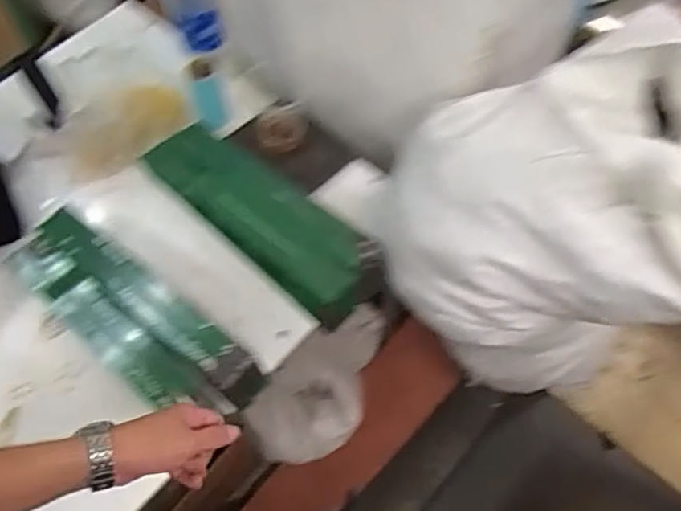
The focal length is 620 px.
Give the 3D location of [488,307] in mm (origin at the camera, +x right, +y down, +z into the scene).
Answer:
(213, 75, 883)

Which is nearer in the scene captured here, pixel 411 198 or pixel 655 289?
pixel 655 289

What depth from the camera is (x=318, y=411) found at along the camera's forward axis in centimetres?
140.2

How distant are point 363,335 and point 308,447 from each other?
0.33m

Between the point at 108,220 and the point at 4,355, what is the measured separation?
27.0 centimetres

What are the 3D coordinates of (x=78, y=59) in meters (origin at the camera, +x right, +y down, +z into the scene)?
(-0.462, -0.344, 1.093)

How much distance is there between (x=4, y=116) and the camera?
1154mm

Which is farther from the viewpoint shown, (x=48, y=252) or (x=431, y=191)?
(x=48, y=252)

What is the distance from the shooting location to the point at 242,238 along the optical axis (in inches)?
40.07

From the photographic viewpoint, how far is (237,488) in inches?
59.85

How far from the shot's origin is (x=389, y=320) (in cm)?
159.4

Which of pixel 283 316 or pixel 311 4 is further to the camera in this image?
pixel 311 4

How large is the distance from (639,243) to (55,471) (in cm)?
68.0

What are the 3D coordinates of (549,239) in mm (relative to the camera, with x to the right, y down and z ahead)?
(261, -20, 766)

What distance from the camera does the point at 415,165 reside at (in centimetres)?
90.6

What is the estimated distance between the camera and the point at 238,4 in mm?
1253

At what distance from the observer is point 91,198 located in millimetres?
1121

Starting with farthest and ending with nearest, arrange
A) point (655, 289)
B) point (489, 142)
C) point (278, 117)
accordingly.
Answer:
point (278, 117), point (489, 142), point (655, 289)

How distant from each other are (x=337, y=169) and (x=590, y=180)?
510 mm

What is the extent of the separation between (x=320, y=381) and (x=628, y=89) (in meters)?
0.94

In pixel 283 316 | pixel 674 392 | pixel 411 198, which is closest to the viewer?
pixel 411 198

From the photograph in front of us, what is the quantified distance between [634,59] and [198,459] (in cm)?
77.1

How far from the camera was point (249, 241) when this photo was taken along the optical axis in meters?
1.01
